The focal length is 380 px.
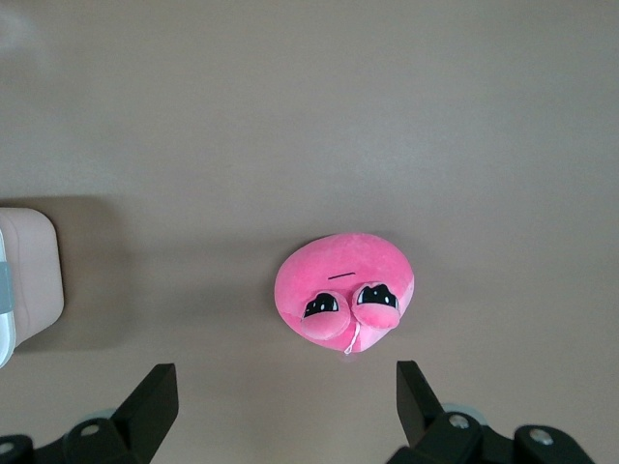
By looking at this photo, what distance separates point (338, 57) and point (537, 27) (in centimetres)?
28.8

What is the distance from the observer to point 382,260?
19.11 inches

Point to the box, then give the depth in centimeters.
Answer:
(29,272), 53.0 centimeters

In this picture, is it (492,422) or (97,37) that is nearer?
(97,37)

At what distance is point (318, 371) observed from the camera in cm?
61.2

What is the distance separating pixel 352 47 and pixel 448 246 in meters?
0.332

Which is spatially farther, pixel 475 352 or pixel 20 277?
pixel 475 352

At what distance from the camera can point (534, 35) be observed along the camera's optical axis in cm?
53.6

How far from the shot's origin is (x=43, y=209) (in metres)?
0.604

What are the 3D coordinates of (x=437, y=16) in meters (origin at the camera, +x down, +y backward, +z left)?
(-0.316, -0.540, -0.183)

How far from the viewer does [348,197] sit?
57.7cm

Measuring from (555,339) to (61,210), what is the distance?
818 millimetres

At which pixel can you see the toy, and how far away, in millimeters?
(343, 284), 454 millimeters

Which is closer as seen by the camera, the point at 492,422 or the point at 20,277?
the point at 20,277

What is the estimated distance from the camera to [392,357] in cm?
60.3

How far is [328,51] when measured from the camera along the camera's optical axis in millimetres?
554

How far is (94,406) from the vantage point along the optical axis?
2.097ft

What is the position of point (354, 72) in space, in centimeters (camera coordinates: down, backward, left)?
(-23.9, -55.5, -6.4)

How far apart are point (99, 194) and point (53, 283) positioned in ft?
0.513
